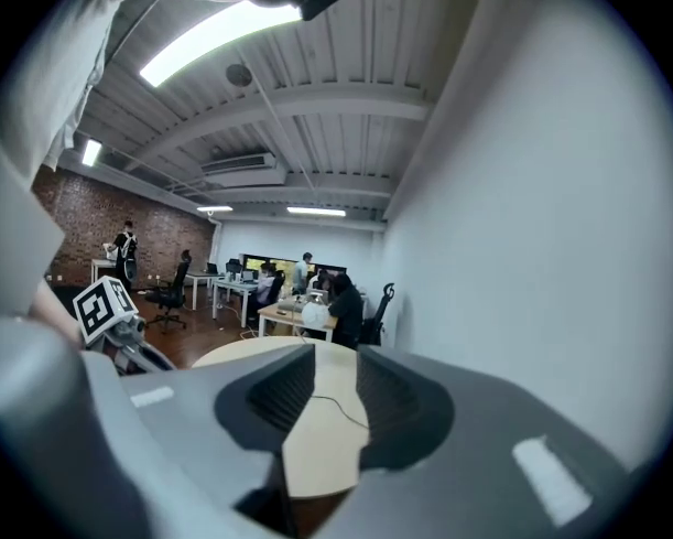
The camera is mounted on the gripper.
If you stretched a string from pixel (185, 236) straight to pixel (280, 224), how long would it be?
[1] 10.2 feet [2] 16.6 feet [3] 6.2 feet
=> 1
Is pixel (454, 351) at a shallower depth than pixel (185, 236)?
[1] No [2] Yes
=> 2
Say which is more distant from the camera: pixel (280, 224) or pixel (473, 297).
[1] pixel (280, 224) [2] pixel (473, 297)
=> 1
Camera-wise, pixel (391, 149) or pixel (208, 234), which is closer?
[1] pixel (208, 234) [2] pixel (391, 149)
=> 2
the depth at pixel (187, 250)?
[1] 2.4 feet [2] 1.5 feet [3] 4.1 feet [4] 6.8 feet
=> 4
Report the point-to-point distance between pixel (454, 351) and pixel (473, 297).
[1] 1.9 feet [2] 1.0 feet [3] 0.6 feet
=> 2
